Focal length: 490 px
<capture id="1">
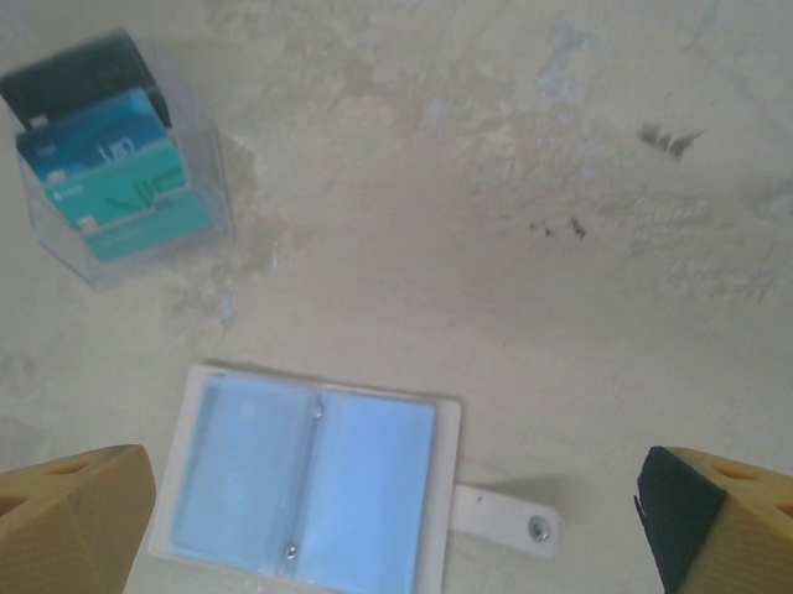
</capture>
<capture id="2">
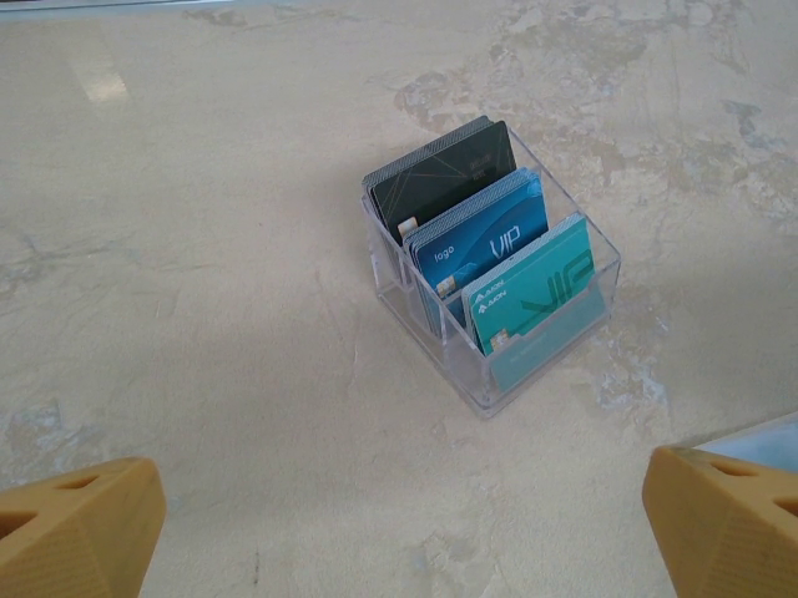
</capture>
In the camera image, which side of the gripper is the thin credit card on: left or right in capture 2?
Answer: Right
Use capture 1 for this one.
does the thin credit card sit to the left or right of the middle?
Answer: Left
